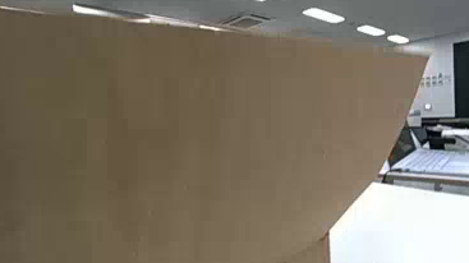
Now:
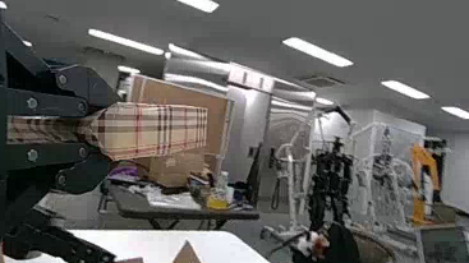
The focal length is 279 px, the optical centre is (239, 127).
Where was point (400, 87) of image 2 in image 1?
[320, 14]
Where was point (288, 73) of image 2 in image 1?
[211, 18]
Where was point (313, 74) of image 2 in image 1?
[236, 14]
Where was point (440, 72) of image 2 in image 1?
out of view
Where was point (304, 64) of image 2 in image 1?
[226, 5]
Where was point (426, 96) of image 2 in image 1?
[342, 19]
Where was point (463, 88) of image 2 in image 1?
[371, 5]
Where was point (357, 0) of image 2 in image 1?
out of view
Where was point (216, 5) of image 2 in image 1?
out of view
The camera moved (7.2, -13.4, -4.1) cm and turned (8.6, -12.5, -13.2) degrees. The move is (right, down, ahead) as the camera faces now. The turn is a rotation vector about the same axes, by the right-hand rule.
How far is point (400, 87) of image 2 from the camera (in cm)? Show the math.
In image 1: (320, 14)
Lens distortion: small
Corrected for the turn = (320, 14) rotated by (-8.6, 12.5, 13.2) degrees = (407, 81)
Shift in x = 407 - 400 = 7 px, too small to triangulate
Depth by eye: about 517.1 cm
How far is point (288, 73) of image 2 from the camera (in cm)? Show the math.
In image 1: (211, 18)
Lens distortion: small
Corrected for the turn = (211, 18) rotated by (-8.6, 12.5, 13.2) degrees = (292, 66)
Shift in y = 66 - 73 = -7 px, too small to triangulate
Depth by eye: about 561.1 cm
